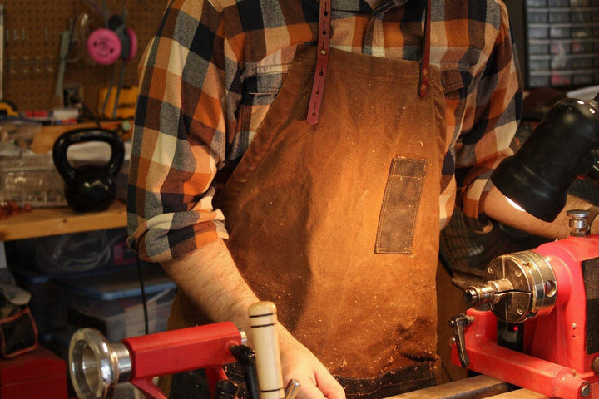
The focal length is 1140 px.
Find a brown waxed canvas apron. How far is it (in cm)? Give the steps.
Location: (345, 219)
Edge pixels: (340, 51), (350, 393)
Span in the image = sqrt((350 - 340)^2 + (393 - 51)^2) = 342 px
Actual span ≈ 62.6 cm
Distance = focal length * actual span / span in the image = 1140 * 62.6 / 342 = 208.7 cm
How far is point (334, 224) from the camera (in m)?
2.07
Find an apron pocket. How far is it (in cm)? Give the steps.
Location: (400, 206)
Edge pixels: (390, 253), (410, 159)
Span in the image = sqrt((410 - 390)^2 + (253 - 159)^2) = 96 px
Actual span ≈ 17.8 cm
Distance = focal length * actual span / span in the image = 1140 * 17.8 / 96 = 211.4 cm
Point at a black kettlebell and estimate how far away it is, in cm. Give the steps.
Location: (89, 175)
Edge pixels: (87, 128), (90, 210)
Span in the image = sqrt((90 - 87)^2 + (210 - 128)^2) = 82 px
Actual span ≈ 21.2 cm
Distance = focal length * actual span / span in the image = 1140 * 21.2 / 82 = 294.7 cm
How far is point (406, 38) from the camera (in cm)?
211.7
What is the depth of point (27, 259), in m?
3.35
